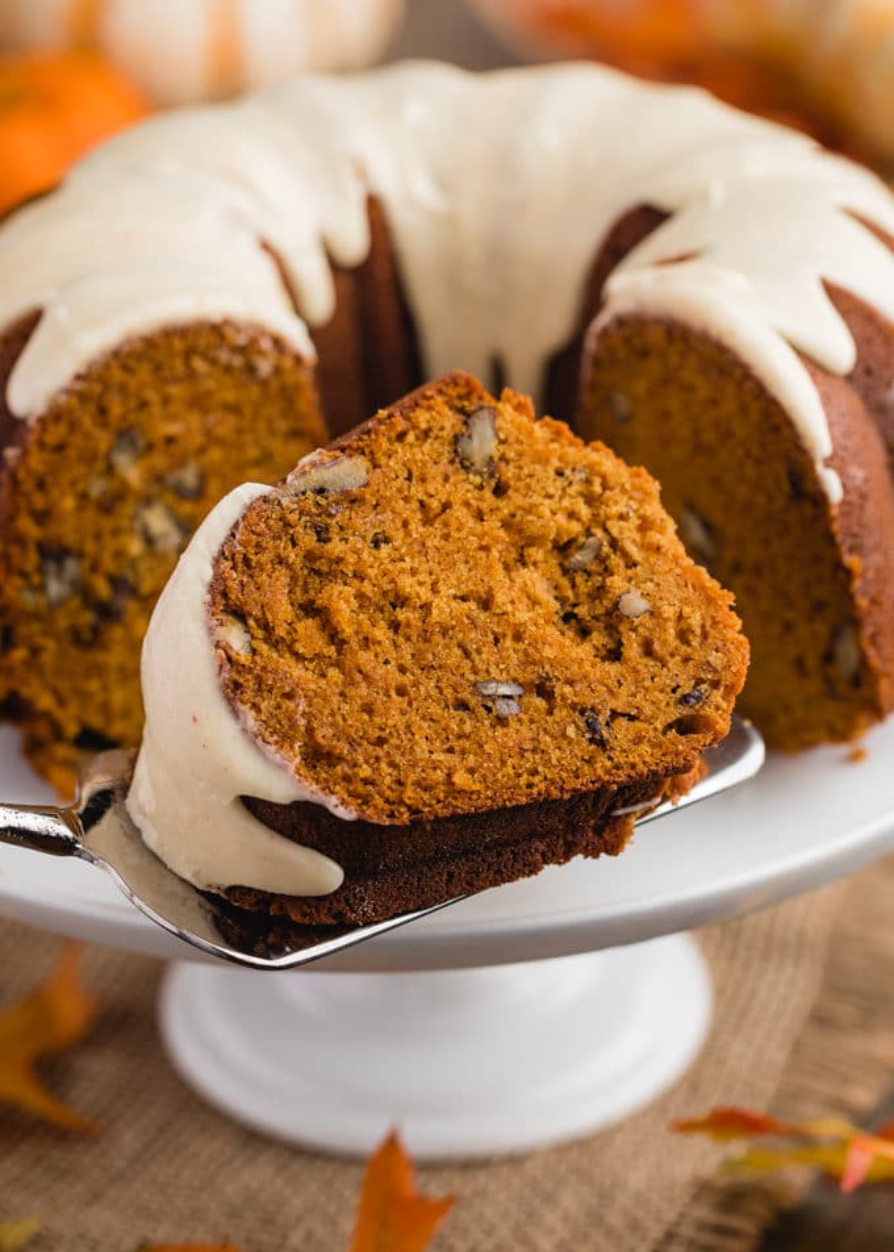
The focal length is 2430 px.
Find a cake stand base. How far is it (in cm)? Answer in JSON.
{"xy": [441, 1050], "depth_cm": 55.1}
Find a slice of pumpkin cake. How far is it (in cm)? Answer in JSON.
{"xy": [423, 668], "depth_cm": 41.7}
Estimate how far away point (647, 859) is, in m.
0.463
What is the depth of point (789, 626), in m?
0.508
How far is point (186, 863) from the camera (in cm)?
42.6
